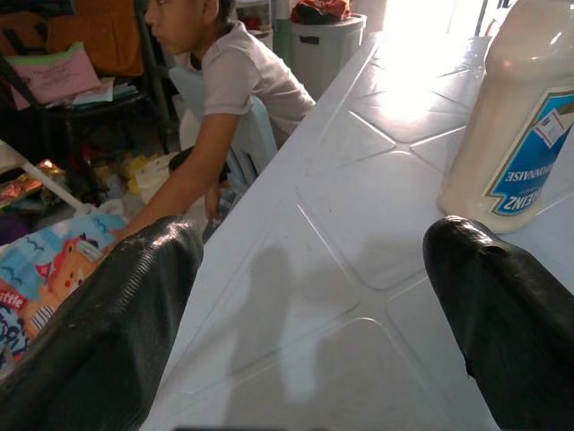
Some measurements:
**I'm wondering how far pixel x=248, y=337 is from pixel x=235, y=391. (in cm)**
2.4 cm

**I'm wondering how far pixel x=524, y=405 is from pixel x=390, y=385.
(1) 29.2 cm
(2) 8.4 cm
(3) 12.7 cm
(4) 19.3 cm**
(2)

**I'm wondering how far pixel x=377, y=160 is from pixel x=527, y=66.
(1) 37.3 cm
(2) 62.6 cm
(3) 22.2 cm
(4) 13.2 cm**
(4)

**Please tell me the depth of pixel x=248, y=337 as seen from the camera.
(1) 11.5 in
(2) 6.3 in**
(2)

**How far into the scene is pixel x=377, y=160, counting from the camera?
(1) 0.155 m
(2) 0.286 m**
(2)

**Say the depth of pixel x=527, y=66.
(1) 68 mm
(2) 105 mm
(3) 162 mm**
(3)

